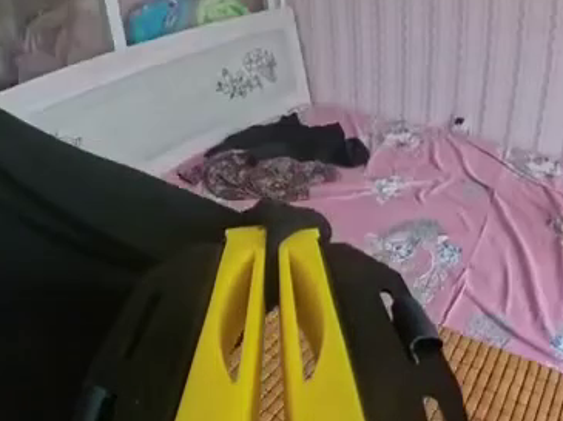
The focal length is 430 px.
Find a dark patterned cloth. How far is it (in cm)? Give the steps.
Location: (227, 175)
Opposite edges: (179, 175), (335, 175)
Apparent size = 335 − 179 = 156 px
Actual size ≈ 58.3 cm
Depth = focal length × actual size ÷ apparent size = 430 × 58.3 ÷ 156 = 160.7 cm
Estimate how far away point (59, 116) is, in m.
1.282
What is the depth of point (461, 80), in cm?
166.7
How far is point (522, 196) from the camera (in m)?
1.321
